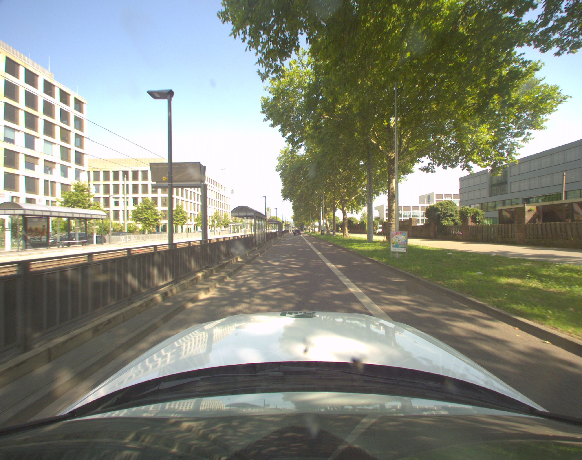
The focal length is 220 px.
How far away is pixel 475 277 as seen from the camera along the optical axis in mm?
5892

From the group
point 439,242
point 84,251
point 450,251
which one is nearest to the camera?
point 450,251

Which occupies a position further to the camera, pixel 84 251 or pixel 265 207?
pixel 265 207

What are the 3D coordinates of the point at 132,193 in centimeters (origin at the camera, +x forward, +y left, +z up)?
(6195, 4616, 986)

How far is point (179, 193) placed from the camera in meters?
67.5

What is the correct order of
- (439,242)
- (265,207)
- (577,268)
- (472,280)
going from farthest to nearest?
(265,207), (439,242), (577,268), (472,280)

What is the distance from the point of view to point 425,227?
25811 mm

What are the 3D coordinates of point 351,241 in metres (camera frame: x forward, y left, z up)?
(21.01, -5.48, -1.22)

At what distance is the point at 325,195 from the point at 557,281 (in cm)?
3514

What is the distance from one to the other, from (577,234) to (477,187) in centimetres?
5981

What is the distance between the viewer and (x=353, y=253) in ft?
40.5

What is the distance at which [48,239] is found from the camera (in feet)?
51.4

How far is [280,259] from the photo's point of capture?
11603mm

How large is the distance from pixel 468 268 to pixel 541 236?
1171 centimetres

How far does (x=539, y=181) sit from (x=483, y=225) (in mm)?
44427

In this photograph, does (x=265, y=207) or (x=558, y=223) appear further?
(x=265, y=207)

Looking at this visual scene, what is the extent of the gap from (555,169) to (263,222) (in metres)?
57.9

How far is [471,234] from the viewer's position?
18.9 m

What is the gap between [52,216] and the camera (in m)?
14.3

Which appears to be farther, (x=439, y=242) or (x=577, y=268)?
(x=439, y=242)

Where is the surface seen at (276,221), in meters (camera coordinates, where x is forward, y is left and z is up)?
(36.37, 3.16, 1.17)

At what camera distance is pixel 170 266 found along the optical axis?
4984mm

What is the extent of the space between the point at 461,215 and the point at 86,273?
83.4ft
